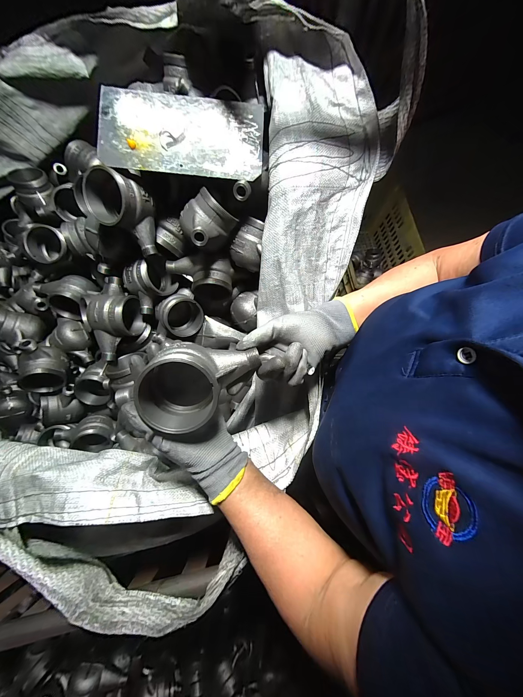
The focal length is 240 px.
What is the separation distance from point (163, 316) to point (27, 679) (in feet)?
3.184

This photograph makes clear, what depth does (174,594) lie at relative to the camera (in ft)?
1.262

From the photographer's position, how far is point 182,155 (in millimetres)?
371

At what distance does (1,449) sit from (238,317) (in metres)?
0.400

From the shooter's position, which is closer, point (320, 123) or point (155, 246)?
point (320, 123)

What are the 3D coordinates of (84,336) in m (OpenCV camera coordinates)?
(-0.433, -0.029, 0.597)

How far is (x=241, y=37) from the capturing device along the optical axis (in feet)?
1.318

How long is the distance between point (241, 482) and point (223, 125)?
0.511 meters

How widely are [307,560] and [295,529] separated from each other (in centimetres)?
2.6

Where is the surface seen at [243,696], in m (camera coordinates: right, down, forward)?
(-0.072, 1.375, 0.962)

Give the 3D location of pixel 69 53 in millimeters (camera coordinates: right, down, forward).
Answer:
(-368, -564, 466)

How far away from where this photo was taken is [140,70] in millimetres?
475

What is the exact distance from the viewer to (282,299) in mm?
400

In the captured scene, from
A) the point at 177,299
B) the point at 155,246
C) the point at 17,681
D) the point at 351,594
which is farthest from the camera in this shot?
the point at 17,681

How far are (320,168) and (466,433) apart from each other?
38.5cm

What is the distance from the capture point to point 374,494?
0.596 ft

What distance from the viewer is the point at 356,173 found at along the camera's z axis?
1.218 ft

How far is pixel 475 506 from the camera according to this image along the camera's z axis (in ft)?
0.390

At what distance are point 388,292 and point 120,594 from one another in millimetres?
586

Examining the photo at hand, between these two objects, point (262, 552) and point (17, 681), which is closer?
point (262, 552)

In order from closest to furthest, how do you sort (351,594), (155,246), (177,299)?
1. (351,594)
2. (155,246)
3. (177,299)

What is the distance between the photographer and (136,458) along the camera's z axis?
0.320m

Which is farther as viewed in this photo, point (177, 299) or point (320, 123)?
point (177, 299)
